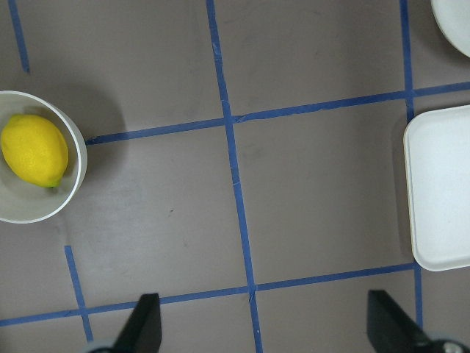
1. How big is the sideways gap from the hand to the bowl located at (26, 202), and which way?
27.8 centimeters to the left, roughly.
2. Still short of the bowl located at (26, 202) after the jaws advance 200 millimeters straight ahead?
Yes
